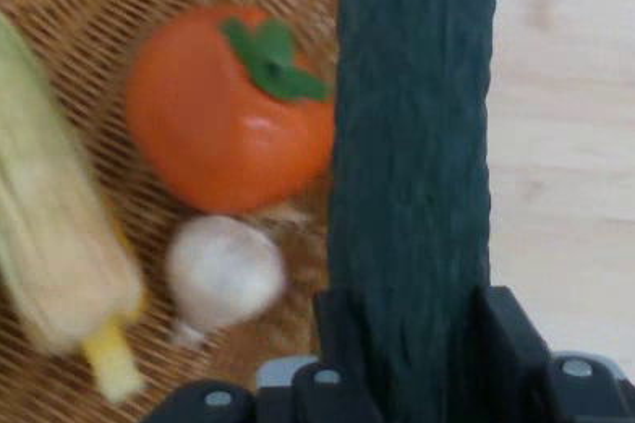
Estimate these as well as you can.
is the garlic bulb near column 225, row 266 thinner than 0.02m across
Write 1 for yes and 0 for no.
0
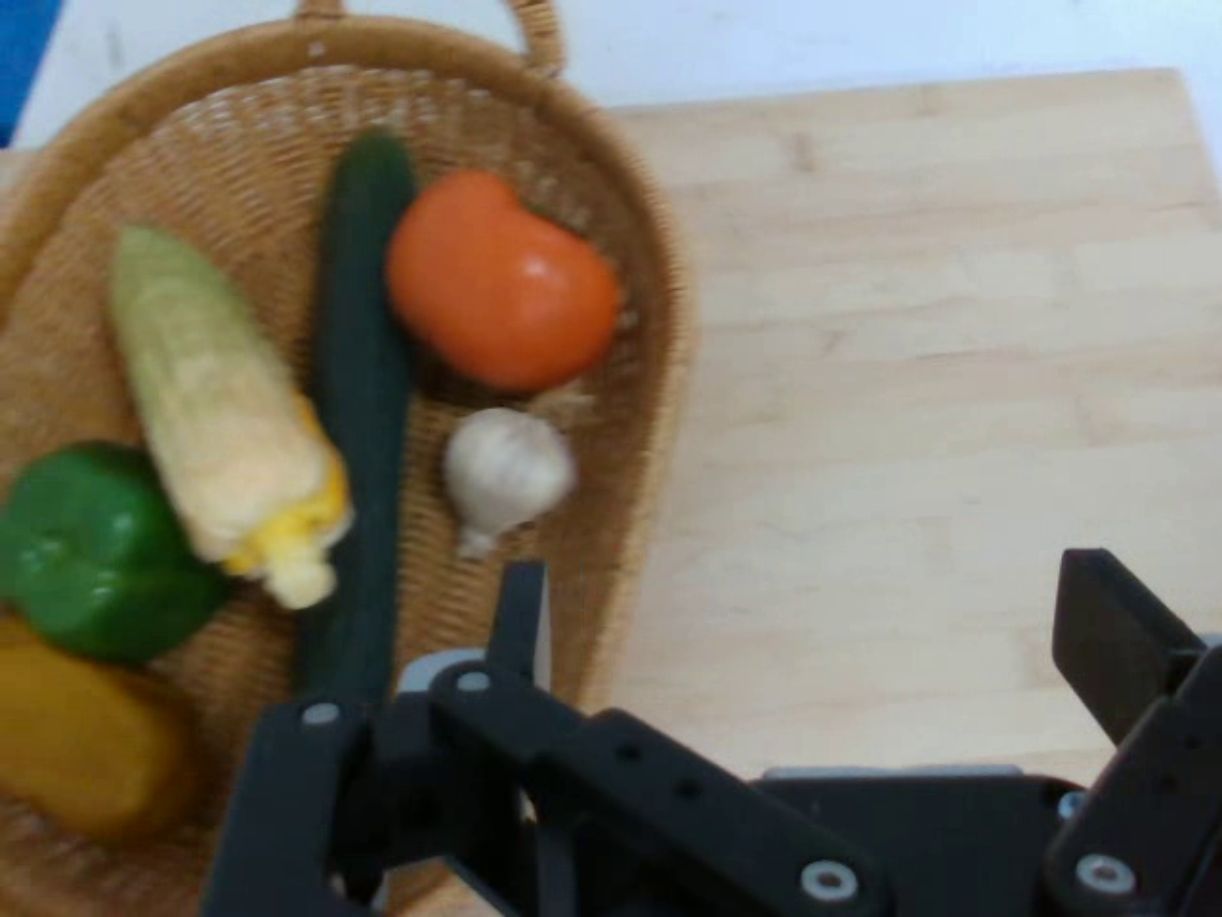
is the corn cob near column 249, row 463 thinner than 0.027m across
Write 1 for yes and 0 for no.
0
